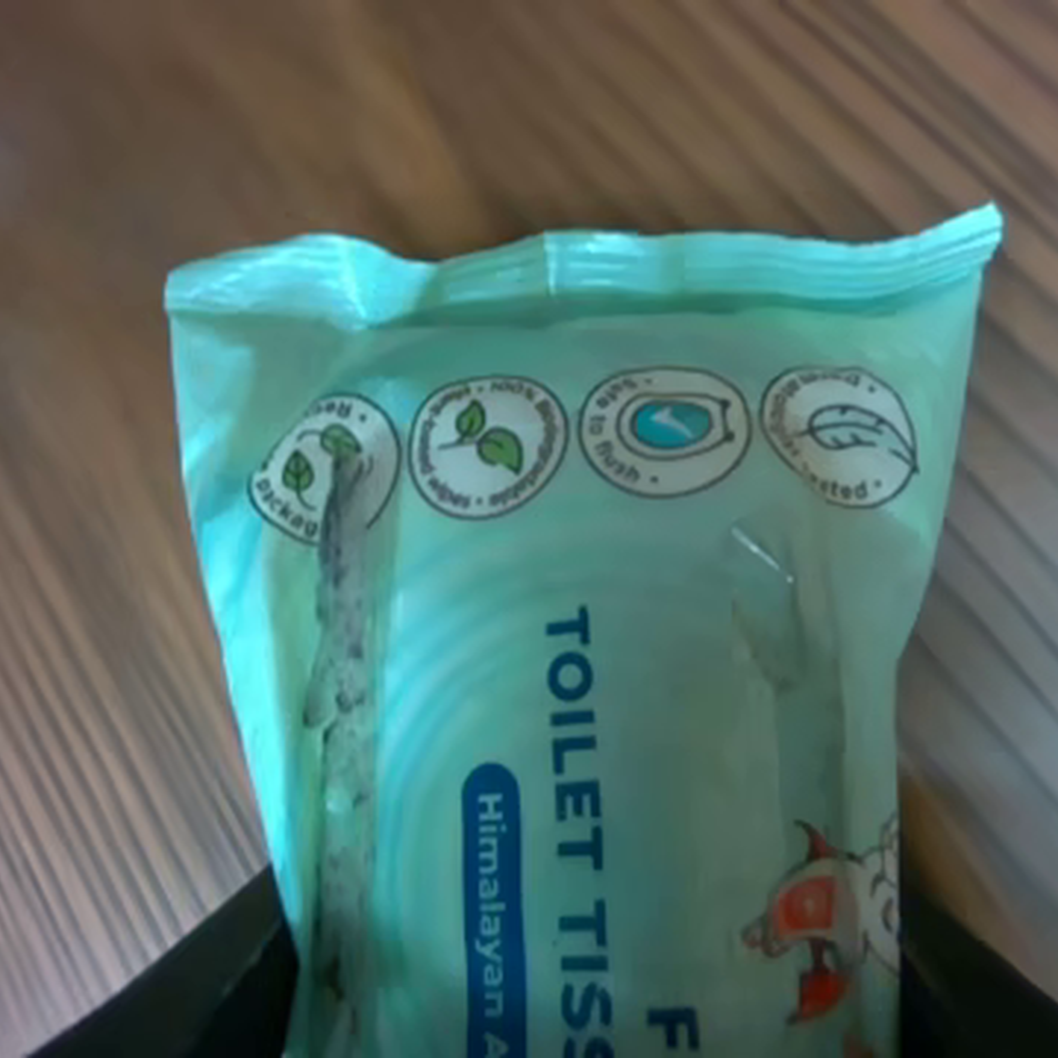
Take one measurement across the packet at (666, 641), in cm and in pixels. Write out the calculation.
True span ≈ 6.0 cm
Opposite edges: (228, 661), (909, 631)
Span in the image = √((909 − 228)² + (661 − 631)²) = 682 px
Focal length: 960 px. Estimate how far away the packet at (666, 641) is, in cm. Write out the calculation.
Distance from the camera = focal length × true span ÷ span in the image = 960 × 6.0 ÷ 682 = 8.4 cm
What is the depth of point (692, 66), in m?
0.11
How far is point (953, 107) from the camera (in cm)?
10.5
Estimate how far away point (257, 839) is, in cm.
12.0
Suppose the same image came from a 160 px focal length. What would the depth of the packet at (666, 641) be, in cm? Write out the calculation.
Distance from the camera = focal length × true span ÷ span in the image = 160 × 6.0 ÷ 682 = 1.4 cm
